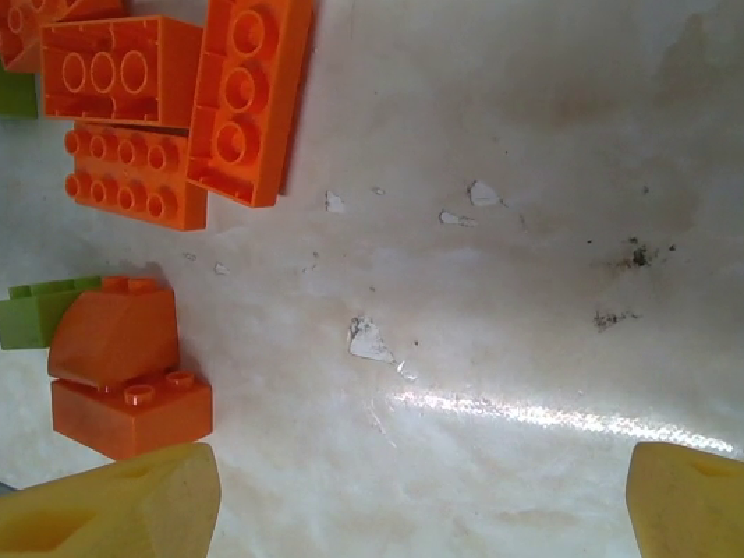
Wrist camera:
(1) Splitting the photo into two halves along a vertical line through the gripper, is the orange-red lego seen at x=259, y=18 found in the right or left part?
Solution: left
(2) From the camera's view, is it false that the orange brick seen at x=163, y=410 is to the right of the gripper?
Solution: yes
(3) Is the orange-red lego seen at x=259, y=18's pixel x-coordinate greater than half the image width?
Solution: no
